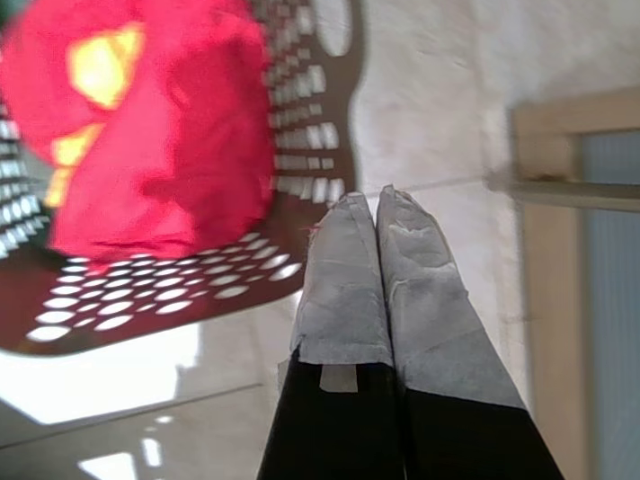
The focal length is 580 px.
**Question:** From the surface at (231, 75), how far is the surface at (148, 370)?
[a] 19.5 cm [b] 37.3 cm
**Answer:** b

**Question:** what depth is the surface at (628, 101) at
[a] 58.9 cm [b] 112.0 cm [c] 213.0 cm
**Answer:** a

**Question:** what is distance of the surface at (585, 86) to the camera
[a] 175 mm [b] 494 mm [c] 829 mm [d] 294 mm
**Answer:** c

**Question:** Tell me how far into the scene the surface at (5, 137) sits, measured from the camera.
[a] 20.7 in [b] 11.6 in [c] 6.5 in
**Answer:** a

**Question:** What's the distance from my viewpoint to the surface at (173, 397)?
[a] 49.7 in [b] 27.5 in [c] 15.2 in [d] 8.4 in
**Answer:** b

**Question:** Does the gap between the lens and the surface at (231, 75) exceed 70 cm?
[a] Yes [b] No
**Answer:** b

